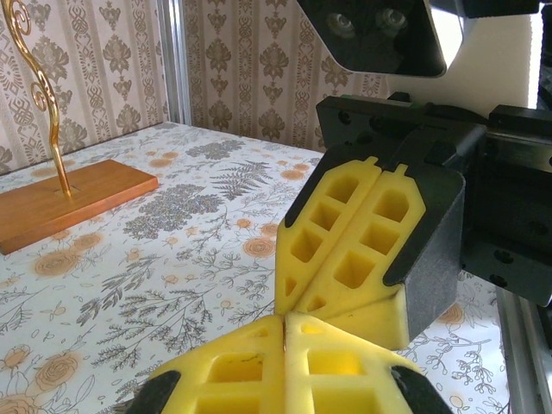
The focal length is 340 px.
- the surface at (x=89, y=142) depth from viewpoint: 67.0 cm.
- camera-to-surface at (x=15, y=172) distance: 54.3 cm.
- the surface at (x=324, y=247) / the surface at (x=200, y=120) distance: 82.1 cm.
